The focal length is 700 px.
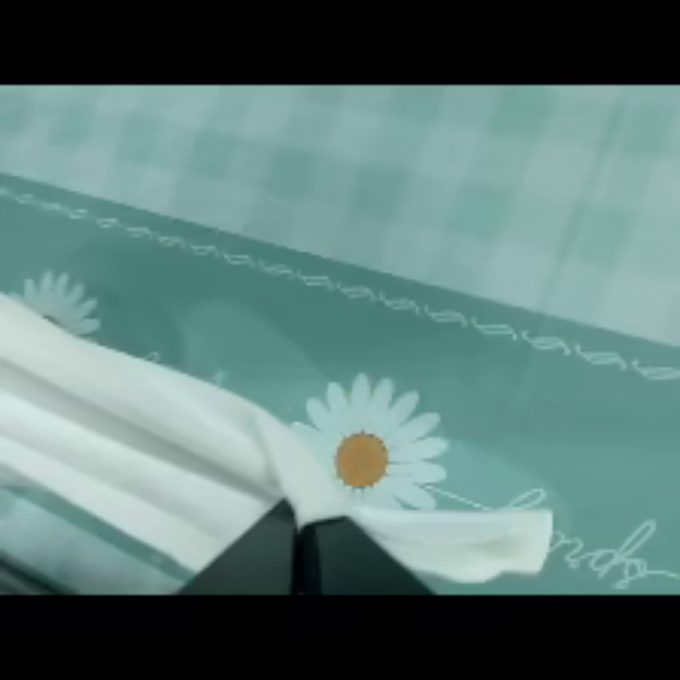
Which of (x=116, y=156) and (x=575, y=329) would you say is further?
(x=116, y=156)

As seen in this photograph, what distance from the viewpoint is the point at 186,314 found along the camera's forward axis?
56.7cm

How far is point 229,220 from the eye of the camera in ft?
1.861

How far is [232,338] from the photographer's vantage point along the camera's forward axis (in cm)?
54.6

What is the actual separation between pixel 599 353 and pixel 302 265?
22.2 cm

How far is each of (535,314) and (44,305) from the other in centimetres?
41.8

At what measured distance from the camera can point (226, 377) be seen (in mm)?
543

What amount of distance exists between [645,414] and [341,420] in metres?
0.194

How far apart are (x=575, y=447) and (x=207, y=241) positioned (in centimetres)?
32.2

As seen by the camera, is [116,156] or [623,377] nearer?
[623,377]

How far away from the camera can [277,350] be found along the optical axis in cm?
52.7

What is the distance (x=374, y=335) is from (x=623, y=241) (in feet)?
0.568

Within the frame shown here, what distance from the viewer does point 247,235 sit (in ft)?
1.836

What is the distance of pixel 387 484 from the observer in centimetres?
47.1

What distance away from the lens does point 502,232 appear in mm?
482

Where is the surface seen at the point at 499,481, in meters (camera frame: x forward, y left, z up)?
(0.458, -0.134, -0.068)

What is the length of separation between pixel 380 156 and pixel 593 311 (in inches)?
7.61

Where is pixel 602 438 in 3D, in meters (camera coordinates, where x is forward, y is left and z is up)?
(0.438, -0.193, -0.038)

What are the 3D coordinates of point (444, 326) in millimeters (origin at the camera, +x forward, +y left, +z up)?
(485, -104, 36)

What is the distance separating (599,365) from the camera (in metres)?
0.447
